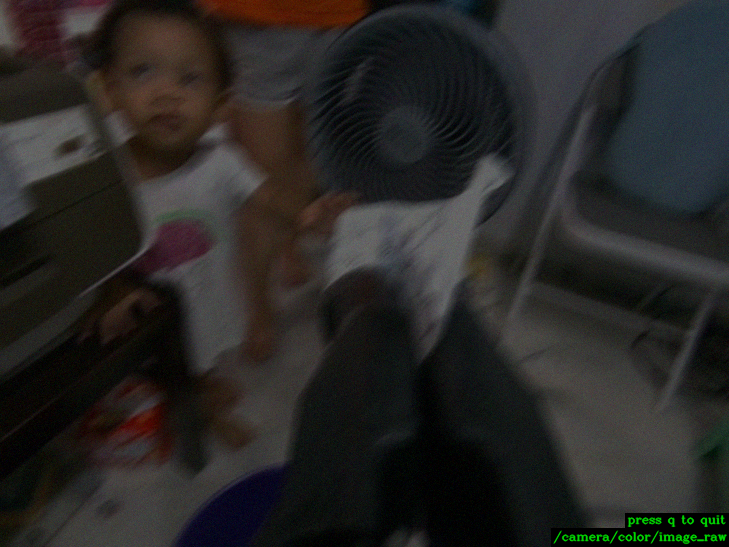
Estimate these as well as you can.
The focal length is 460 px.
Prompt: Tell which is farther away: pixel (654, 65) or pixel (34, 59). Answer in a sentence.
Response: Out of pixel (654, 65) and pixel (34, 59), the one further from the camera is pixel (654, 65).

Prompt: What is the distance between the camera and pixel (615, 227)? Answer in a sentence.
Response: Along the camera's viewing axis, pixel (615, 227) is 0.993 m out.

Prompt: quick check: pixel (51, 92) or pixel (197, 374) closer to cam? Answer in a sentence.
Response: Measured from the camera, the closer of pixel (51, 92) and pixel (197, 374) is pixel (51, 92).

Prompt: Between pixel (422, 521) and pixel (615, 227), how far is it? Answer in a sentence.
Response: The 3D distance between pixel (615, 227) and pixel (422, 521) comes to 1.075 m.

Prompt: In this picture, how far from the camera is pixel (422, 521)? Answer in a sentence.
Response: The distance from the camera to pixel (422, 521) is 0.066 m.

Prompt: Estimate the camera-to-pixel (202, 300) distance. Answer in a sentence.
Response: The estimated depth of pixel (202, 300) from the camera is 0.680 m.

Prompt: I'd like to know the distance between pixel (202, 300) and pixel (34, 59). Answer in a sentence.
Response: The actual distance between pixel (202, 300) and pixel (34, 59) is close to 0.346 m.

